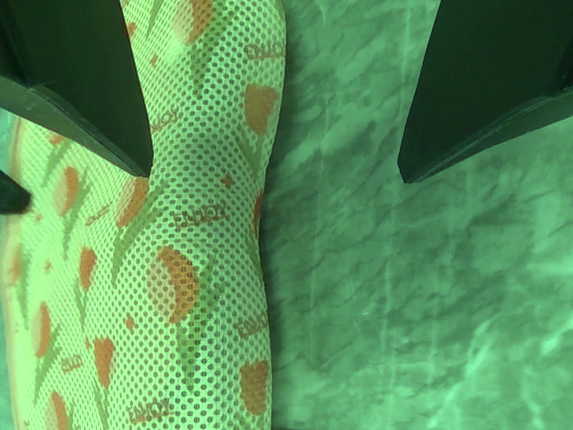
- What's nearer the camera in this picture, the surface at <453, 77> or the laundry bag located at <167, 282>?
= surface at <453, 77>
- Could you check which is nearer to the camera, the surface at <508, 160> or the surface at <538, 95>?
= surface at <538, 95>
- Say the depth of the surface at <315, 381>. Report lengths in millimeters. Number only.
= 194
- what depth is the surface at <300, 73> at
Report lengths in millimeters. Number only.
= 221
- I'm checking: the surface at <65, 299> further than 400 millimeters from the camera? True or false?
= False
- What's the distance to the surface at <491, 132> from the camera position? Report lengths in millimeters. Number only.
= 102
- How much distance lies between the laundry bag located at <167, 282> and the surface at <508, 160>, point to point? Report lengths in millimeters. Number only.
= 136
